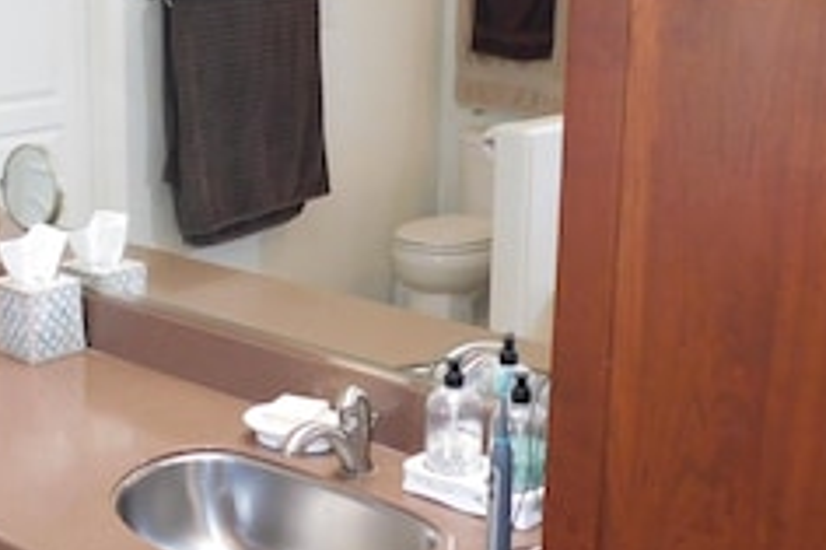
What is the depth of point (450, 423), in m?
1.86
